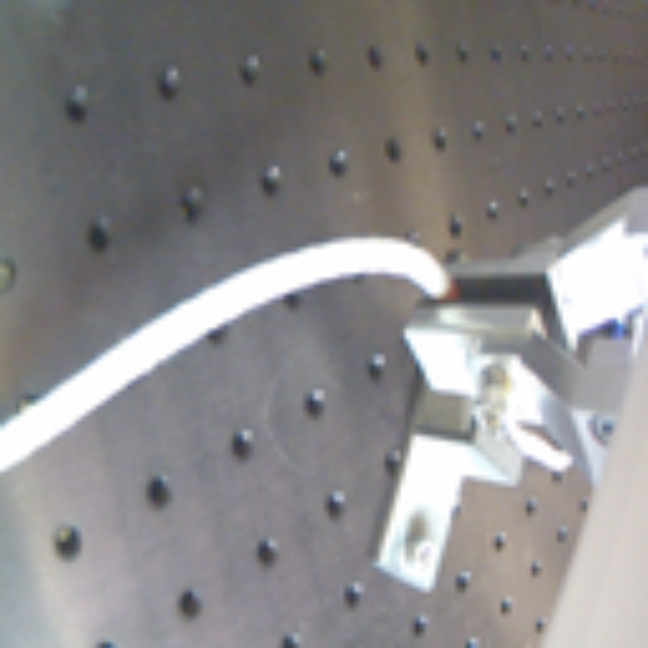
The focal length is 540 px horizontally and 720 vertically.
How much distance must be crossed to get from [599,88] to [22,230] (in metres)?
0.302

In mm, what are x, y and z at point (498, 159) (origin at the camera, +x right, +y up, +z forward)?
(74, 53, 213)

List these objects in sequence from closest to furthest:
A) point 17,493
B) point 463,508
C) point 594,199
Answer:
1. point 17,493
2. point 463,508
3. point 594,199

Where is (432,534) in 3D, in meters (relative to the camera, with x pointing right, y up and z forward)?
(0.039, -0.054, 0.180)

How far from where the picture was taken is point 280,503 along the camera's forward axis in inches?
5.84

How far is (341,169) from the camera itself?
165 mm

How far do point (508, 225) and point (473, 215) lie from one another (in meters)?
0.025

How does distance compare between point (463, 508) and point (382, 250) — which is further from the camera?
point (463, 508)

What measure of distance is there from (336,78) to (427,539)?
0.116 meters

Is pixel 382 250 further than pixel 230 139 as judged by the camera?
No

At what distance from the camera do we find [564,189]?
246mm

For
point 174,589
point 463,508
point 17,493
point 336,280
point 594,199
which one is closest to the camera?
point 17,493

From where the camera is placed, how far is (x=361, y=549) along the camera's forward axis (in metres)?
0.165

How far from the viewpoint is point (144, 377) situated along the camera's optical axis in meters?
0.127

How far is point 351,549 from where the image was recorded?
16.3cm

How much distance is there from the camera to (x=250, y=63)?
146 mm

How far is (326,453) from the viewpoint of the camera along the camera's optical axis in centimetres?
15.8

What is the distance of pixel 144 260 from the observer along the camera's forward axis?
0.127 metres

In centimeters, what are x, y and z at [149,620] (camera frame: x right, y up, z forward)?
(-4.3, -5.5, 12.5)

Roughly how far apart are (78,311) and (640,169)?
13.54 inches

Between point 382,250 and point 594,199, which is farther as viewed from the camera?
point 594,199

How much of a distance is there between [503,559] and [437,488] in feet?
0.186

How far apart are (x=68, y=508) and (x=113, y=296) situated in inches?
1.55
